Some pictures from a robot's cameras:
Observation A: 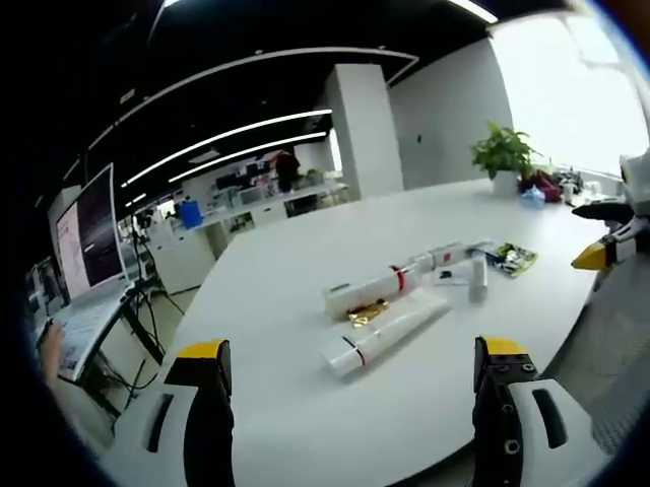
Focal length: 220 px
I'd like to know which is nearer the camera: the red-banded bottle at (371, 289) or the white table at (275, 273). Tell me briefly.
The red-banded bottle.

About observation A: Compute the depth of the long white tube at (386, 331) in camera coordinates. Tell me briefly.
Close to 23.9 centimeters.

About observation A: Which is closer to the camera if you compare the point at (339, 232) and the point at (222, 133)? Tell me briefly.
The point at (339, 232), I think.

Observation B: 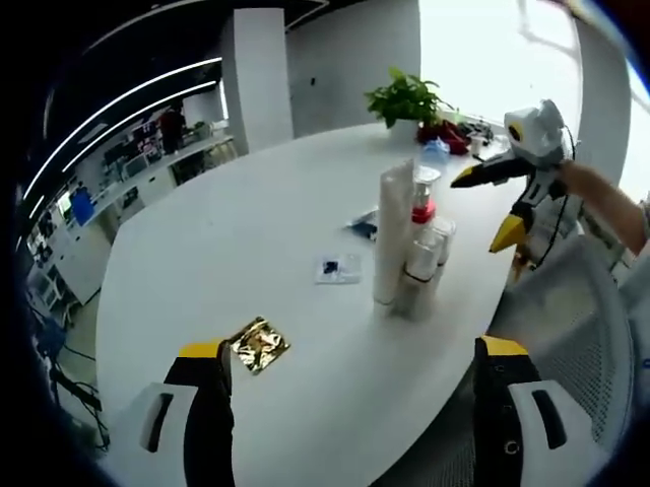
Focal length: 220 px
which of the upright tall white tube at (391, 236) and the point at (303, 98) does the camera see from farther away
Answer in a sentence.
I'd go with the point at (303, 98).

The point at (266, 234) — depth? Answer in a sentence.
It's about 40.7 centimeters away.

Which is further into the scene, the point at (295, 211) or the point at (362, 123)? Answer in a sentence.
The point at (362, 123) lies farther out.

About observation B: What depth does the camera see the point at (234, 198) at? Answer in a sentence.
The depth is 55.4 centimeters.

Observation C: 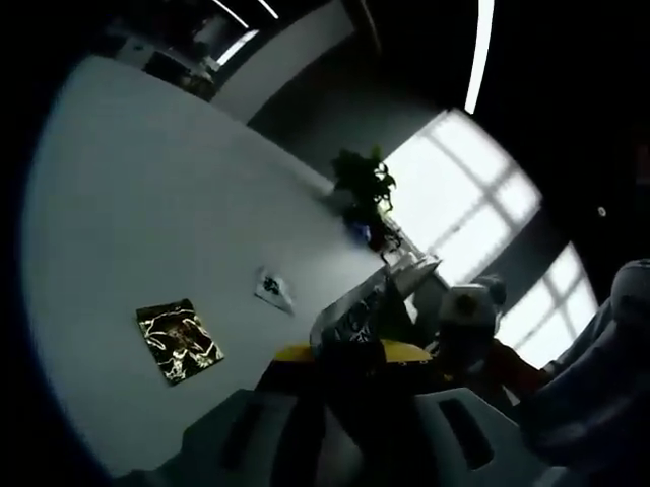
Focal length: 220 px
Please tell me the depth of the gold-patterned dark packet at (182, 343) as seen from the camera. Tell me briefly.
12.6 centimeters or so.

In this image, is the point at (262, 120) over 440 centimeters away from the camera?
no

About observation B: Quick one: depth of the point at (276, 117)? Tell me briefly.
About 232.3 centimeters.

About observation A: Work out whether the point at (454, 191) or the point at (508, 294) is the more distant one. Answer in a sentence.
The point at (454, 191) is farther.

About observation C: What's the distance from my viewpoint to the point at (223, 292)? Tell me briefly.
Maybe 20.4 centimeters.

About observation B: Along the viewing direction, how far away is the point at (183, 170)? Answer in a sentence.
I'd estimate 226.2 centimeters.

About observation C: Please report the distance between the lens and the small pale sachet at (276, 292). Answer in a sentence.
Its depth is about 27.9 centimeters.

